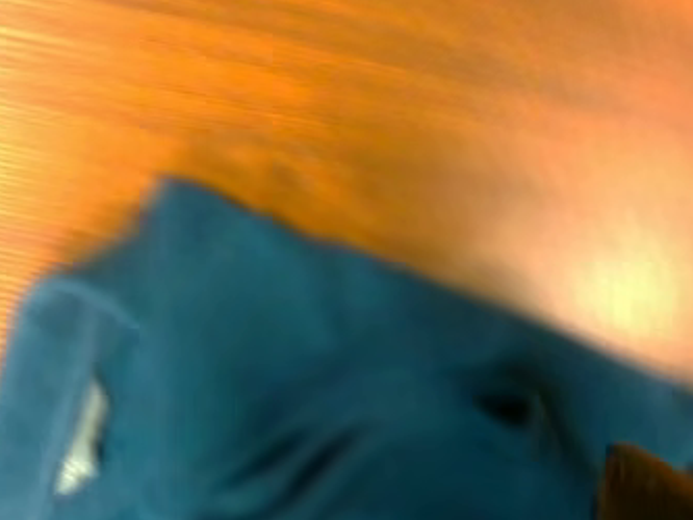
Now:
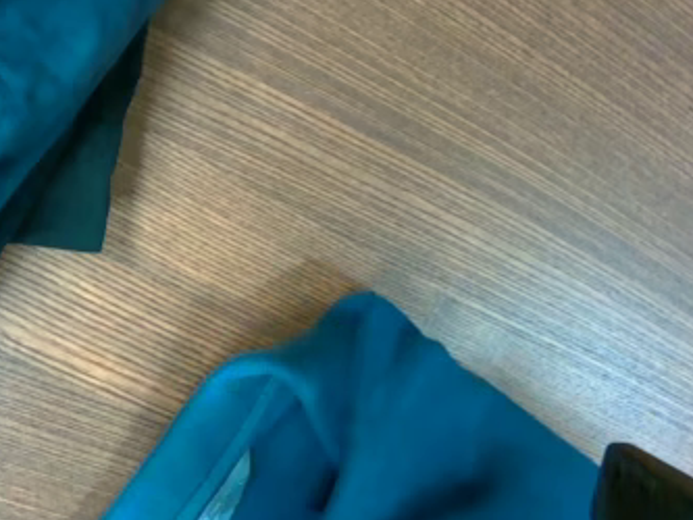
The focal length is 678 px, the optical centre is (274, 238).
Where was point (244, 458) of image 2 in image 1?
[92, 390]
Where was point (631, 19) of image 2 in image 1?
out of view
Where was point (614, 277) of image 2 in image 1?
[475, 95]
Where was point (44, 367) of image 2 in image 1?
out of view
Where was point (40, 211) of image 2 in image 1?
out of view
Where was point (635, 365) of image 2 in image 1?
[530, 188]
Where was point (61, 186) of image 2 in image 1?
out of view
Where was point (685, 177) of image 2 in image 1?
out of view
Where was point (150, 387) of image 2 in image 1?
out of view
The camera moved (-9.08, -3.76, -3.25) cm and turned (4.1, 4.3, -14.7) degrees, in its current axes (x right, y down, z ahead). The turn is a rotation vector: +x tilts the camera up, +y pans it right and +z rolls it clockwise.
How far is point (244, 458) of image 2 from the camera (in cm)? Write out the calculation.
Same point in image 1: (92, 390)
Lens distortion: small
Without the rotation = (92, 390) rotated by (-4.1, -4.3, 14.7) degrees = (-8, 385)
Parallax in x = -8 - 244 = -252 px
Pixels from centre = -8 - 274 = -282 px
Depth = (focal length · move right - pixels from centre · move ahead) / parallax = (678 · (-9.08) - (-282) · (-3.25)) / (-252) = (-6156.24 - 916.5) / (-252) = -7072.74 / (-252) = 28.1 cm
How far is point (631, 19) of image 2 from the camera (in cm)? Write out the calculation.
Same point in image 1: out of view, so can't triangulate
Depth ≈ 29.9 cm
